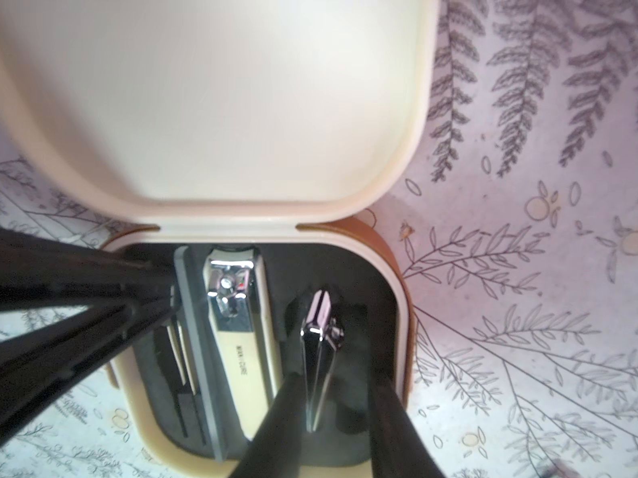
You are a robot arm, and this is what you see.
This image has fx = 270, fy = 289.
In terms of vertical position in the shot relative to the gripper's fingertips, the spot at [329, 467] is further down.
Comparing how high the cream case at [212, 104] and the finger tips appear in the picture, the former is higher.
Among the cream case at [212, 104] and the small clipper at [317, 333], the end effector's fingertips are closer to the small clipper.
